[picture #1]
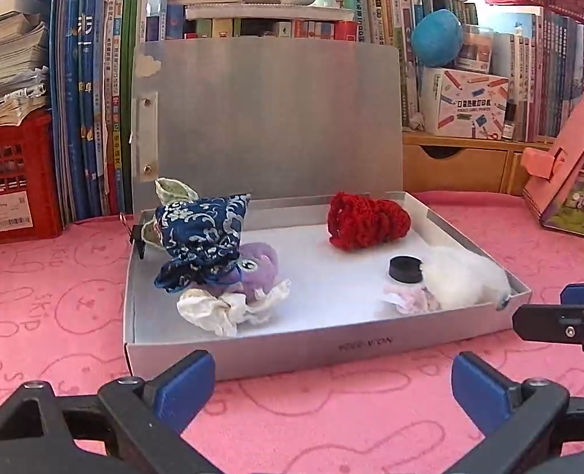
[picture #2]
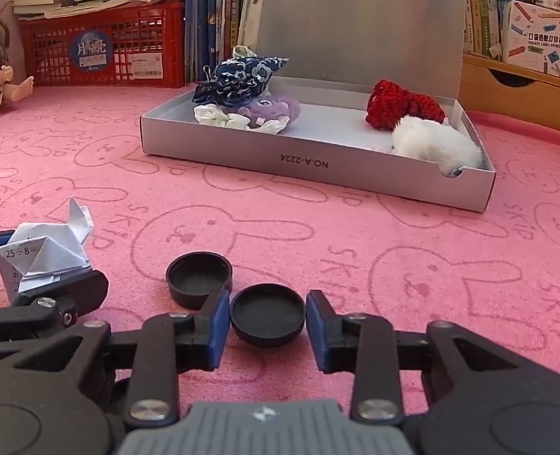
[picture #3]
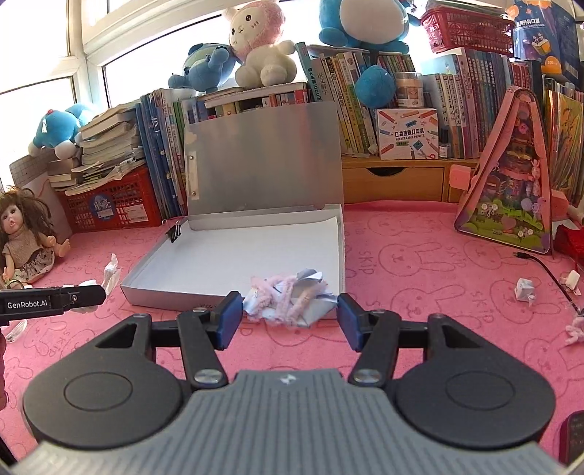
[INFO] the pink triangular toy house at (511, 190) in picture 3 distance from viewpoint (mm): 306
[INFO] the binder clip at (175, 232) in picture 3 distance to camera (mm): 461
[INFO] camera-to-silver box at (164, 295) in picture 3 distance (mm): 303
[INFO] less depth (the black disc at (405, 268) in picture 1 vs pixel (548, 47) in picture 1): black disc at (405, 268) in picture 1
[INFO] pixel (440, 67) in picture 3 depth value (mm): 408
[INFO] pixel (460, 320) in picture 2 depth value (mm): 182
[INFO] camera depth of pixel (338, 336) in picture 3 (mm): 260
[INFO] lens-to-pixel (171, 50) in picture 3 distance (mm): 609
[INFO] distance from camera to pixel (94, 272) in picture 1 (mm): 368
